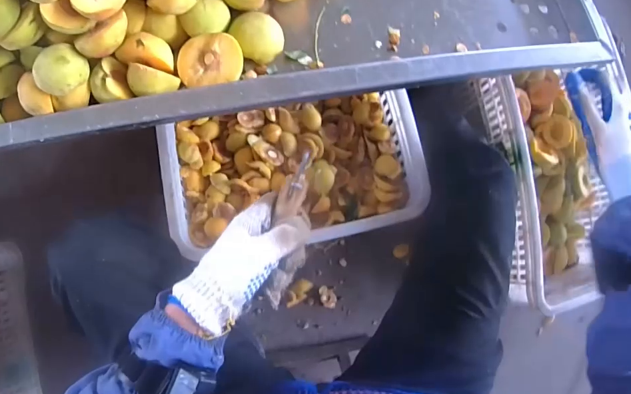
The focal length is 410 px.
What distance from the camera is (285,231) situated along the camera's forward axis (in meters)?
0.354

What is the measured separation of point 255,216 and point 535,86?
0.754 meters

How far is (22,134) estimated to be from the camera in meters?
0.335

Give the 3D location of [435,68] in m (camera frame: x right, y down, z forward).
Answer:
(0.129, -0.126, 0.398)

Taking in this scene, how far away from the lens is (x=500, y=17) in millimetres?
473

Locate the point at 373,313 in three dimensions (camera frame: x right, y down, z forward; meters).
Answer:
(0.124, 0.234, 0.804)

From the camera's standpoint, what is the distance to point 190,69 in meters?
0.385

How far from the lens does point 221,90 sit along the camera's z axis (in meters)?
0.369

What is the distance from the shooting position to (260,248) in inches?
13.24

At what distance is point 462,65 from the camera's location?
0.408 metres

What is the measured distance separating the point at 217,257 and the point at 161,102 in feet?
0.507

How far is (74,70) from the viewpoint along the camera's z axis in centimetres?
32.4

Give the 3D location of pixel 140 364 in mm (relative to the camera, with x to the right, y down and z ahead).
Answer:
(-138, 148, 307)

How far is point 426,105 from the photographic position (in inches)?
35.50
